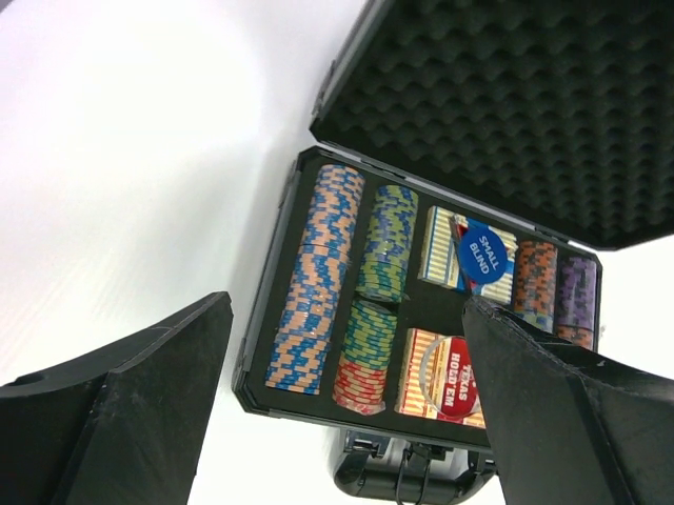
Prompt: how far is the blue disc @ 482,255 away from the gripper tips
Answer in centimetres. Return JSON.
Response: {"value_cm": 22.9}

